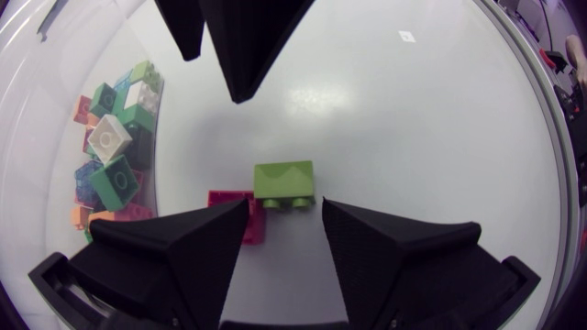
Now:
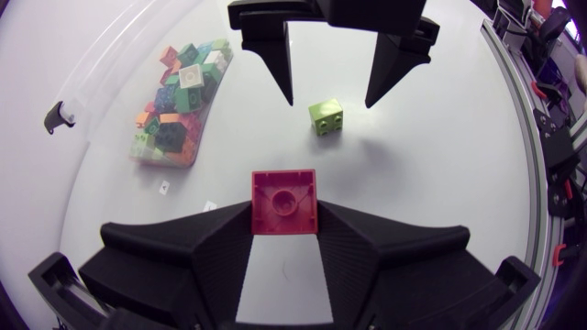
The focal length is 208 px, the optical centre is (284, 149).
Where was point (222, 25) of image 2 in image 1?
[138, 43]
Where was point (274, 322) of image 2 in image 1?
out of view
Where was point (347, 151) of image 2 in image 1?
hidden
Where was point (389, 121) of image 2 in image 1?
[424, 148]
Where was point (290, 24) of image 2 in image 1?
hidden
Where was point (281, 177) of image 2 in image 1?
moved
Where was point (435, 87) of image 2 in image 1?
[460, 78]
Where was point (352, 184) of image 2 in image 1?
hidden
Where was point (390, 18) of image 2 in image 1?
moved
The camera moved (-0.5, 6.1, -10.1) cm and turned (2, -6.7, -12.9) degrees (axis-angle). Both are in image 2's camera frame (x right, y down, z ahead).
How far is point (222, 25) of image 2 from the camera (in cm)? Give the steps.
Same point in image 1: (138, 43)
Lens distortion: too large to triangulate
Depth ~ 26.3 cm
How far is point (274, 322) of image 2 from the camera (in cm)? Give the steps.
Same point in image 1: out of view, so can't triangulate
Depth ~ 15.0 cm
